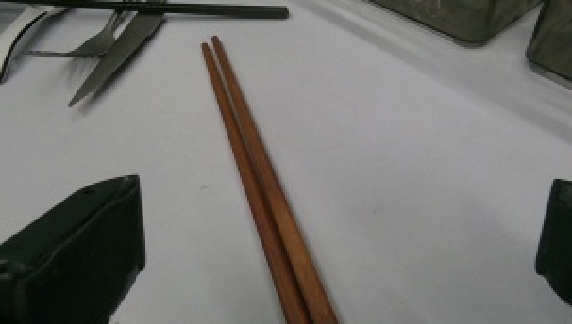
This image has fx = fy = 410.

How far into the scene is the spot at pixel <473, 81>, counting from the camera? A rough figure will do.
194 millimeters.

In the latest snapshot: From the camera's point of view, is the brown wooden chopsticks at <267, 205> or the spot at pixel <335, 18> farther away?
The spot at pixel <335, 18>.

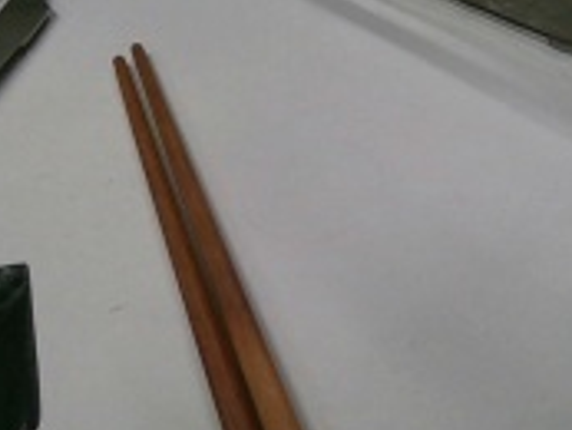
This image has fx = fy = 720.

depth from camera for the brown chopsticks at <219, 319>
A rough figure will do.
170 millimeters.

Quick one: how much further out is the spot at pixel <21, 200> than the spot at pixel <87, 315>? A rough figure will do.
35 millimeters.

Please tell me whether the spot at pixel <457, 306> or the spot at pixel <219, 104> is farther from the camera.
The spot at pixel <219, 104>.

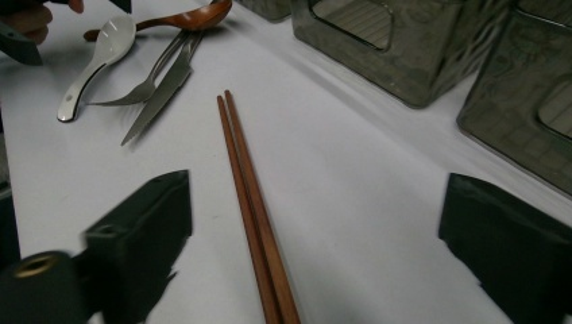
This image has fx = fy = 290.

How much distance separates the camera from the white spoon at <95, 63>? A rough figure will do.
278 millimeters.

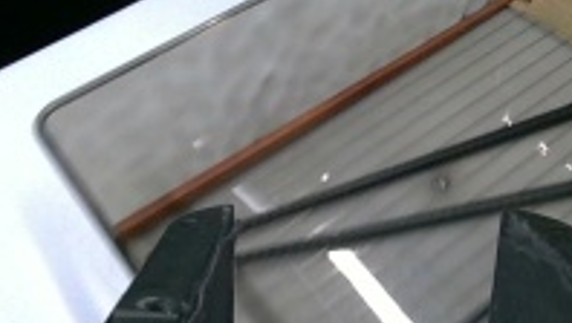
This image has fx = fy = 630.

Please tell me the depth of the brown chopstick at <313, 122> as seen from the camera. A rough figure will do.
307 millimeters.

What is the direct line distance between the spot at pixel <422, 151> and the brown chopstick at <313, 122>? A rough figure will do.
55 millimeters.

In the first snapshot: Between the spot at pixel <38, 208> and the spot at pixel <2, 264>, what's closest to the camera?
The spot at pixel <2, 264>.

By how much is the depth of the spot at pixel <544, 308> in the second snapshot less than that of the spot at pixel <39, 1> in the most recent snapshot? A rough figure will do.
326 millimeters.

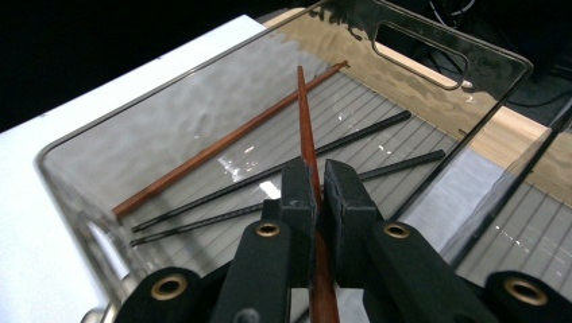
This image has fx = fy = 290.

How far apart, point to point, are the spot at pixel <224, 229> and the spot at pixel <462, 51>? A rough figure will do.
214 millimeters.

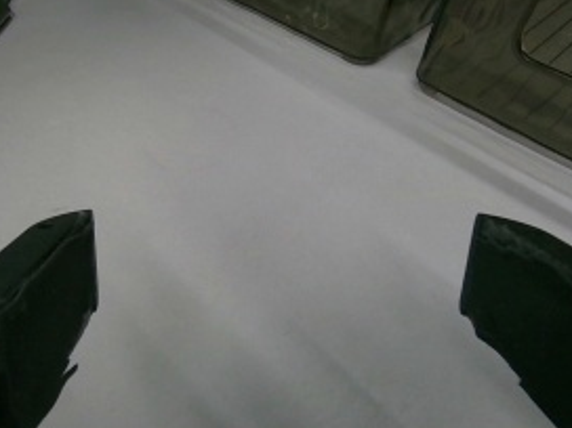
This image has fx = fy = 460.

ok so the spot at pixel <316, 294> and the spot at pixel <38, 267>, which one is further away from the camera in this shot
The spot at pixel <316, 294>.

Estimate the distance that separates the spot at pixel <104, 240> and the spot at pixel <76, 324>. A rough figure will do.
79 millimeters.

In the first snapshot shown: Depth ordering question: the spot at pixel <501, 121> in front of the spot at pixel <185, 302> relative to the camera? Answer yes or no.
No.

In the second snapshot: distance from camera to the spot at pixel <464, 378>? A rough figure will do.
148 millimeters.

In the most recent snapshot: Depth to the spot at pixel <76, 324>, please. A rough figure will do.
77 millimeters.

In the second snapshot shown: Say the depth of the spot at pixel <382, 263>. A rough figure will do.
173 millimeters.

